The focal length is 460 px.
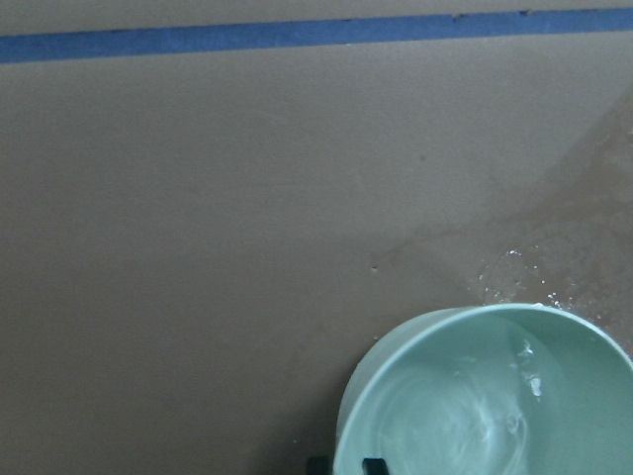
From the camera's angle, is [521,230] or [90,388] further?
[521,230]

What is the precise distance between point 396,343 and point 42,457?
0.141 m

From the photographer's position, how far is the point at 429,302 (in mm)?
193

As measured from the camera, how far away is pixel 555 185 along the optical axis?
20.0cm

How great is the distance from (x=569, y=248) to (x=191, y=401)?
0.565 feet

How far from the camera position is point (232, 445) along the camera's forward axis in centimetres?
18.4

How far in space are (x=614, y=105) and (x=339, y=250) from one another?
13.9 centimetres

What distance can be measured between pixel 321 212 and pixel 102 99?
92 millimetres

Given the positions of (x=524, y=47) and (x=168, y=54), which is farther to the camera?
(x=524, y=47)

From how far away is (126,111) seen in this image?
0.171m

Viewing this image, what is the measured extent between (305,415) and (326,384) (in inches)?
0.60

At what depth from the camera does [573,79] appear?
0.652 feet

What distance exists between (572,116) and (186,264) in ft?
0.573

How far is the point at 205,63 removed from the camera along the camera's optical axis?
6.87 inches

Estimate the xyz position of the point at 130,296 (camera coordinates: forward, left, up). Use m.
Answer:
(0.175, 0.071, -0.021)

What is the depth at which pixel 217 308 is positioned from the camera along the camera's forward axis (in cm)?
18.0

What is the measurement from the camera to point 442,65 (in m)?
0.189

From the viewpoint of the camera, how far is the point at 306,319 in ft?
0.610

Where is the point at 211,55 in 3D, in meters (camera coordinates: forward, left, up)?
(0.175, 0.040, 0.070)

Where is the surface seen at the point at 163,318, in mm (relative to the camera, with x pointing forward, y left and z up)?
(177, 59, -30)

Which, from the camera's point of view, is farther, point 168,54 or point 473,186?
point 473,186
